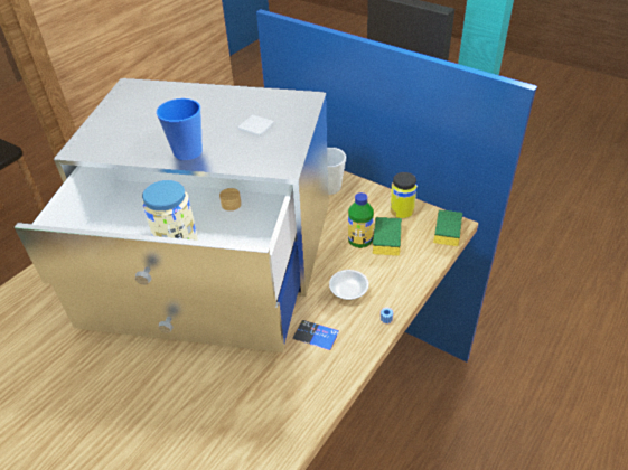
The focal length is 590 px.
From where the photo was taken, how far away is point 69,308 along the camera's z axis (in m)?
1.21

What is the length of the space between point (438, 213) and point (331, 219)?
0.874ft

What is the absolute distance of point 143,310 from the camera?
117.3 cm

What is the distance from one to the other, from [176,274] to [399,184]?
2.010 ft

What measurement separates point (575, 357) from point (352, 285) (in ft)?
4.10

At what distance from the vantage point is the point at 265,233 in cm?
121.9

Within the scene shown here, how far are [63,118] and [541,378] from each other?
6.502 ft

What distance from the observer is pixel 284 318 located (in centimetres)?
118.5

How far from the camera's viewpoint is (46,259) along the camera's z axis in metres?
1.09

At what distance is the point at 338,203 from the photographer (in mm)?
1548

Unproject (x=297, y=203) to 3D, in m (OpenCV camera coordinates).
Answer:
(-0.032, -0.061, 1.132)

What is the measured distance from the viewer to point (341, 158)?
61.07 inches

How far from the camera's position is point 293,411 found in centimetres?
110.7

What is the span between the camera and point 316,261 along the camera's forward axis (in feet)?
4.57

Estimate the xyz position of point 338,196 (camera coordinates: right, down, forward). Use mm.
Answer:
(65, -102, 1568)

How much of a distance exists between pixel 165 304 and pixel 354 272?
422mm

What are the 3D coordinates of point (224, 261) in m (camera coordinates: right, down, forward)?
(-0.151, 0.045, 1.009)

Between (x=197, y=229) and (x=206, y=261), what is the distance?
0.758 ft
